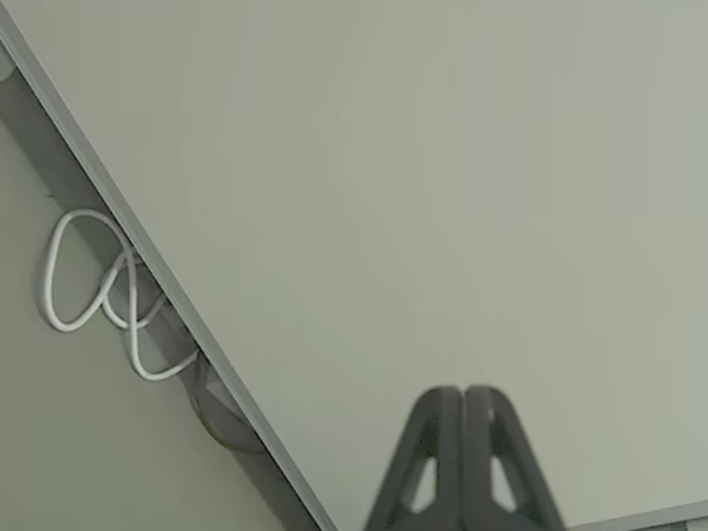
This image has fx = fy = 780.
- How far are the point at x=640, y=10 and the point at x=95, y=489 from each other in inches?
- 25.1 inches
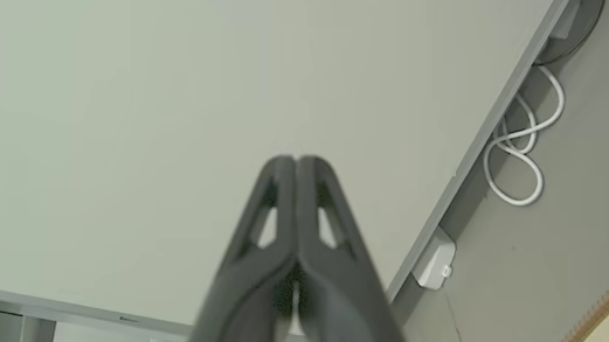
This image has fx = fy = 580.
- How far are the point at x=587, y=117 and the point at x=442, y=20 from each other in inches?
- 9.1 inches
